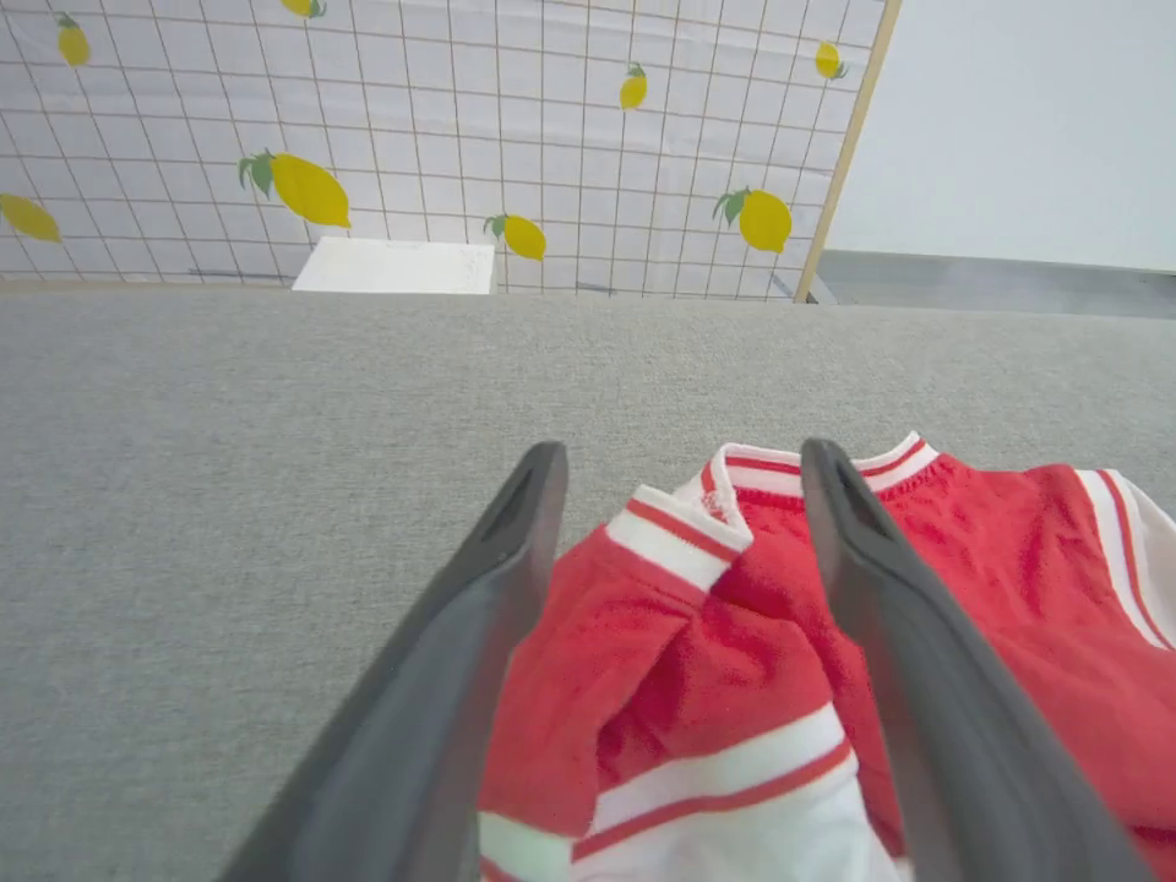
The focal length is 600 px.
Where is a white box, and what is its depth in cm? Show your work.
Pixel: (392, 265)
Edges: (305, 263), (494, 269)
Span in the image = sqrt((494 - 305)^2 + (269 - 263)^2) = 189 px
True span ≈ 22.8 cm
Depth = focal length * true span / span in the image = 600 * 22.8 / 189 = 72.4 cm
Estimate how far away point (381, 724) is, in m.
0.058
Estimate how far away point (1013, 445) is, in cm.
27.5
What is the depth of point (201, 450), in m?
0.213
